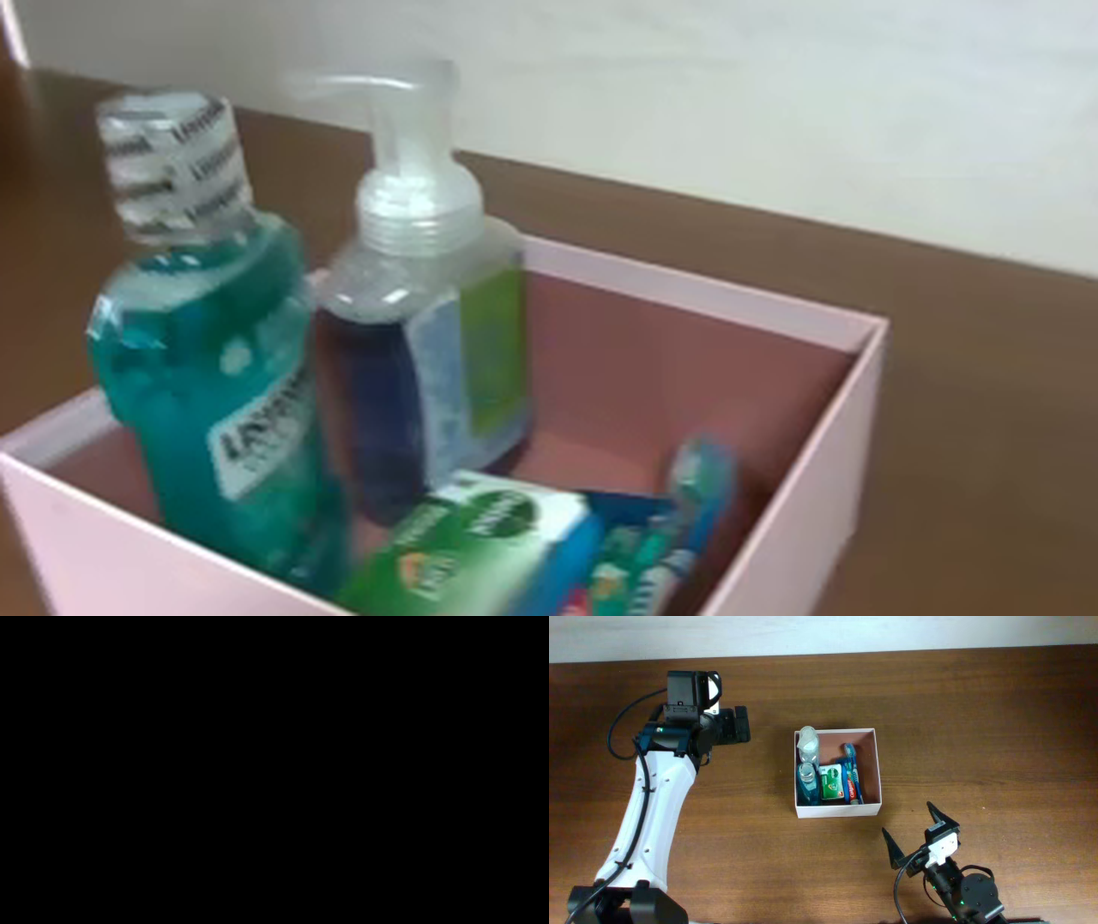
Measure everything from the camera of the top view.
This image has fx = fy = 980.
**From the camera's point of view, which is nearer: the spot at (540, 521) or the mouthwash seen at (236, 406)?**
The mouthwash seen at (236, 406) is closer to the camera.

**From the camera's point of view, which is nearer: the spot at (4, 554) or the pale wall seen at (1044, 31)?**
The spot at (4, 554) is closer to the camera.

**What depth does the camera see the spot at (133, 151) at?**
Around 24.9 centimetres.

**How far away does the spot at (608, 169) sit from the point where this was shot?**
Depth: 71.7 centimetres.

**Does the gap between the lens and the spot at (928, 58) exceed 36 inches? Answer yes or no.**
no

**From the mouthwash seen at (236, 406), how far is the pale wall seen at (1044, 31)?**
It's about 47.8 centimetres.

